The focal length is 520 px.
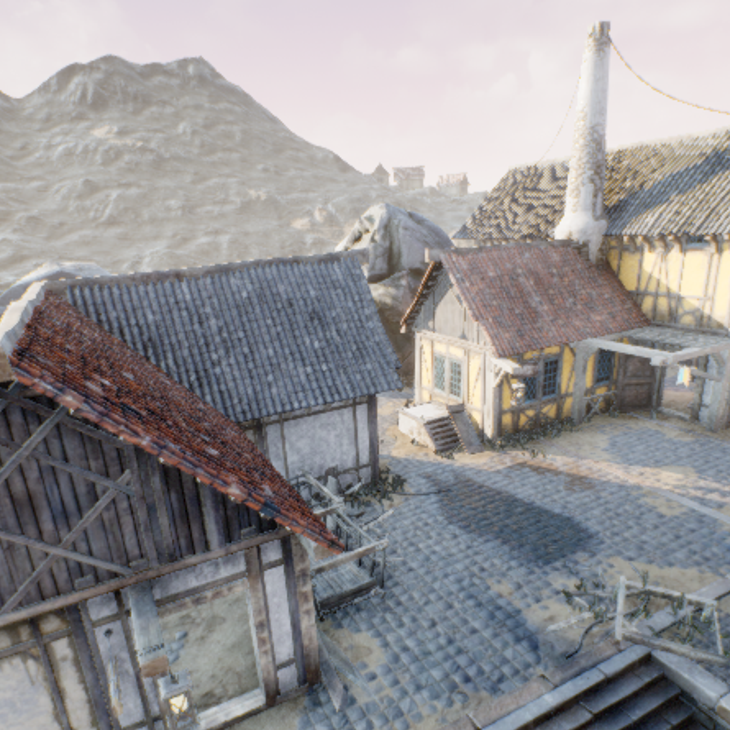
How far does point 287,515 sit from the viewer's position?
235 inches

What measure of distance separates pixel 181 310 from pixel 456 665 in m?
9.08

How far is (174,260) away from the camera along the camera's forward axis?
55999 mm

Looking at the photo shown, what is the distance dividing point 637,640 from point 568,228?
14.2 m

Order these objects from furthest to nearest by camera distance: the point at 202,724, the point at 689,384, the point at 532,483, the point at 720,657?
the point at 689,384, the point at 532,483, the point at 720,657, the point at 202,724

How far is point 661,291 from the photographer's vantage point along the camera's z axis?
697 inches

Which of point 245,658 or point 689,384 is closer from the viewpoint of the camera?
point 245,658

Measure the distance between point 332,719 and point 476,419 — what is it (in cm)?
1088

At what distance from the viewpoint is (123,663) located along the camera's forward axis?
629 centimetres

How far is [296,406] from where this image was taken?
11.7m

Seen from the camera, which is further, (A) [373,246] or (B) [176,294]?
(A) [373,246]

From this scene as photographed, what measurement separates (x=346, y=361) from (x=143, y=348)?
458 cm

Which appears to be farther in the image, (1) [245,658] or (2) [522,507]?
(2) [522,507]

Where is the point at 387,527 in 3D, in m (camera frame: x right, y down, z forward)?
(0.53, 3.86, 12.13)

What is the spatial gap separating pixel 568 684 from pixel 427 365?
12106mm

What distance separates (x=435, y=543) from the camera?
11427 millimetres

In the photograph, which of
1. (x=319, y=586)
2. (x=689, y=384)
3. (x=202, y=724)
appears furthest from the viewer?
(x=689, y=384)

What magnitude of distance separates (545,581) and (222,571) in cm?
655

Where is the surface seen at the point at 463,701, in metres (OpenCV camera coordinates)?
(1.46, 5.03, 7.50)

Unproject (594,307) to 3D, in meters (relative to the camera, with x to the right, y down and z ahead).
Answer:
(7.51, -1.81, 17.83)

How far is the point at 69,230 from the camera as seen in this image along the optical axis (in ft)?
201

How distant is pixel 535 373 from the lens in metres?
15.8

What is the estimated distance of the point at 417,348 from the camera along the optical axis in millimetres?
19200
